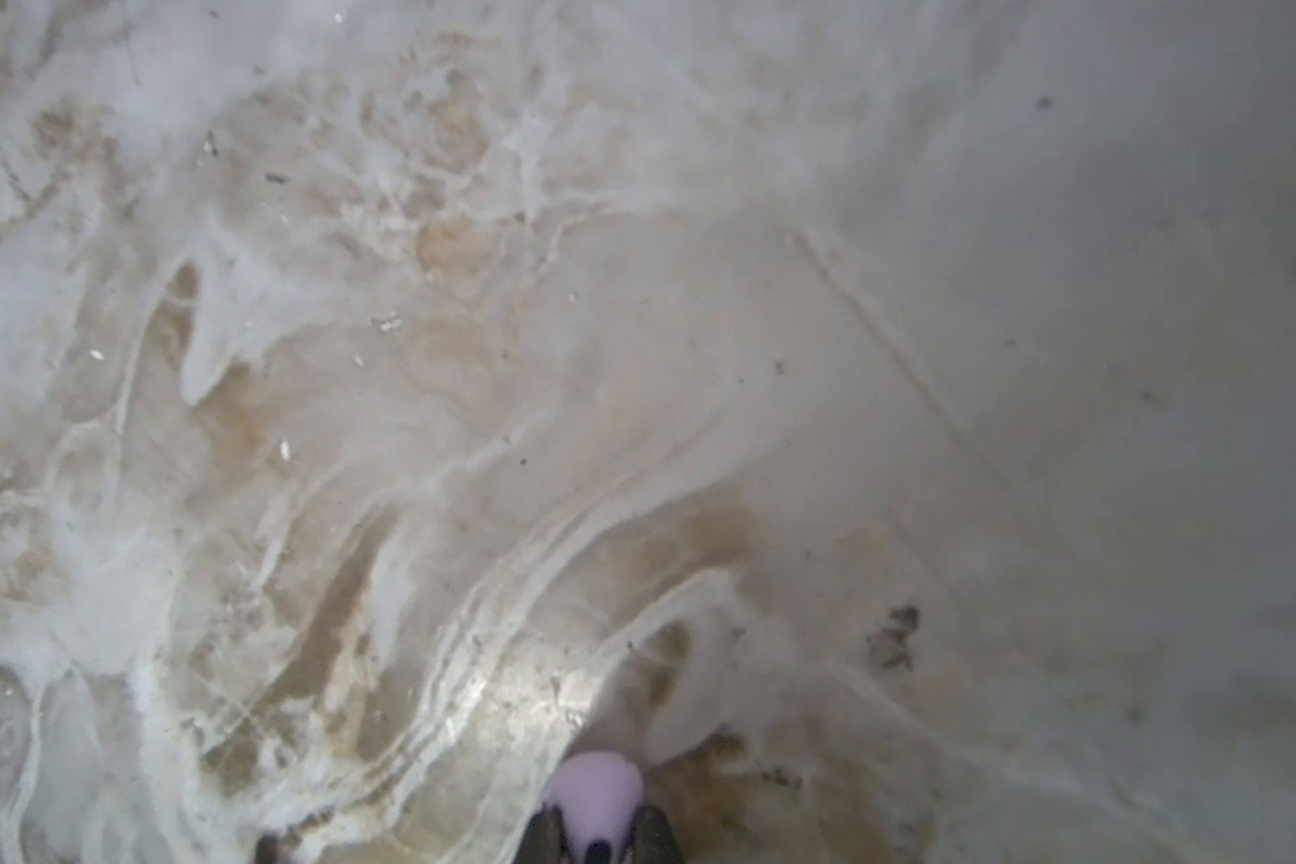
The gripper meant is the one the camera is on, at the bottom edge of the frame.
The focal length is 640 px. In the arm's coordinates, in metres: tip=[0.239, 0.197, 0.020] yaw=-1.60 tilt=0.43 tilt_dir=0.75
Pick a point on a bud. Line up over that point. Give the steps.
Bud: at (594, 791)
Going straight down, the gripper lands at: (591, 844)
Gap right in the image: about 0.000 m
Gap up in the image: about 0.006 m
Image right, in the arm's axes = (cos(yaw), sin(yaw)) = (cos(-1.60), sin(-1.60)) = (-0.029, -1.000)
Image up, in the arm's axes = (-sin(yaw), cos(yaw)) = (1.000, -0.029)
Move = gap right * image right + gap up * image up = 0.000 * (-0.029, -1.000) + 0.006 * (1.000, -0.029) = (0.006, 0.000) m
Target = tip + move = (0.239, 0.197) + (0.006, 0.000) = (0.245, 0.197) m
Length of the move = sqrt(0.006^2 + 0.000^2) = 0.006 m
Lined up already (within 0.02 m)? 0.006 < 0.02, so yes
